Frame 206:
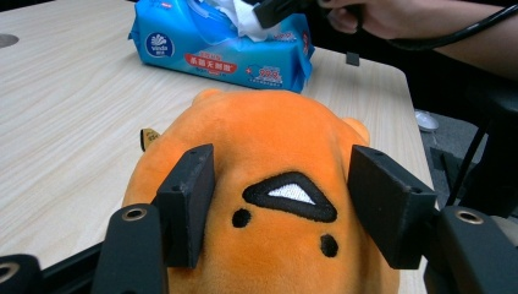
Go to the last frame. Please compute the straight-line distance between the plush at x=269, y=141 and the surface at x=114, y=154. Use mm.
169 mm
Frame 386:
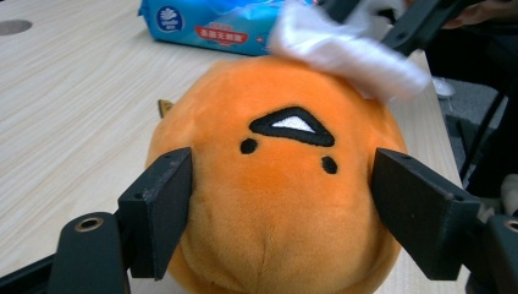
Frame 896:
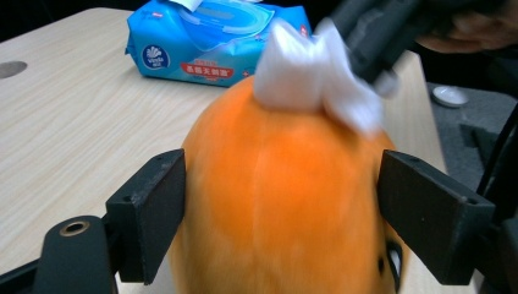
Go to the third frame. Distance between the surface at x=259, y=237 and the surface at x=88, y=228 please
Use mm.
42 mm
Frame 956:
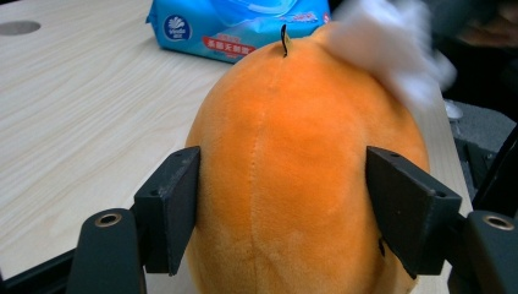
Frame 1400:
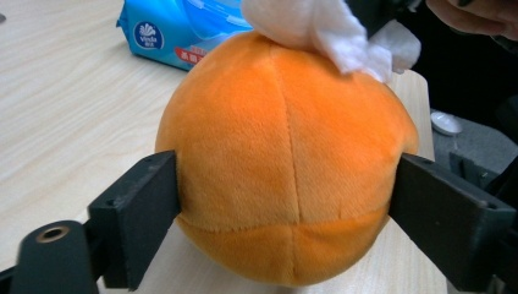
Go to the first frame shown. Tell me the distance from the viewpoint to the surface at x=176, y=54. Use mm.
301 mm
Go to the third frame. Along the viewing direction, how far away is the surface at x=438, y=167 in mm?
230 mm
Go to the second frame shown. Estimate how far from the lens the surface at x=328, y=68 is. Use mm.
116 mm
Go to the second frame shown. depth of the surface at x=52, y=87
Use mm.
253 mm
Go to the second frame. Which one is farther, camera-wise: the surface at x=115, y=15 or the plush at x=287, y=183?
The surface at x=115, y=15
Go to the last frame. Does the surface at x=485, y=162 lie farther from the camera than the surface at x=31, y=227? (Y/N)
Y
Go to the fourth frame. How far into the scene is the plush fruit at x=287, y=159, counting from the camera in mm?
78 mm
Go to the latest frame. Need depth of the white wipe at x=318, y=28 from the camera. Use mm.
89 mm
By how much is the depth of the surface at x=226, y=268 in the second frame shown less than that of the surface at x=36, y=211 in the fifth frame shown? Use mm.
84 mm
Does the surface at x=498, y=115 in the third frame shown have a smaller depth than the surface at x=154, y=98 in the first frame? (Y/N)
N
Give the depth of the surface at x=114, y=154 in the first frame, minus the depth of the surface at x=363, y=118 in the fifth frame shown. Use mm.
135 mm
